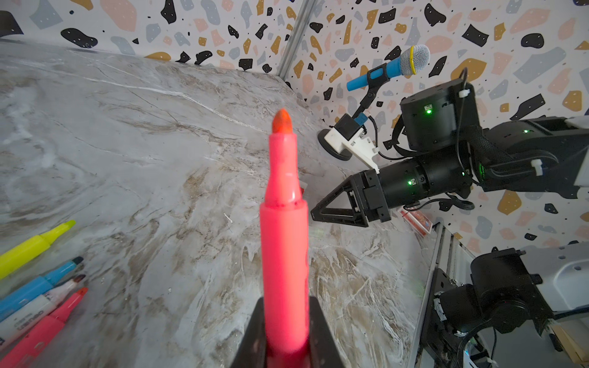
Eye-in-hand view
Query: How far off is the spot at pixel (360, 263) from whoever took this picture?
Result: about 37.0 centimeters
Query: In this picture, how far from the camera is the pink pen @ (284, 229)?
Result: about 5.9 centimeters
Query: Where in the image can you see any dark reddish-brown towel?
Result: can't see any dark reddish-brown towel
